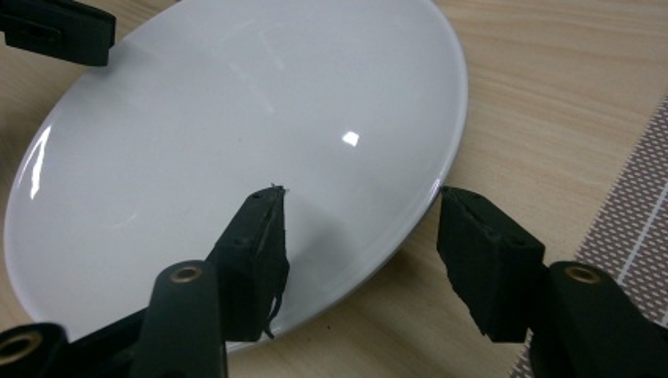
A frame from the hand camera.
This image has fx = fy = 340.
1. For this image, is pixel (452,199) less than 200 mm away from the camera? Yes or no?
Yes.
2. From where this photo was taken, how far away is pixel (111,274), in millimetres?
It's roughly 134 mm from the lens.
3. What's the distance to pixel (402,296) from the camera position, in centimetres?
Approximately 11.7 cm.
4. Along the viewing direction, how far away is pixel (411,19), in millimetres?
Pixel (411,19) sits about 148 mm away.
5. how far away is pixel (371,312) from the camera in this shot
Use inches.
Maybe 4.6 in.
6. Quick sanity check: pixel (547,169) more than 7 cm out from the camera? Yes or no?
Yes.
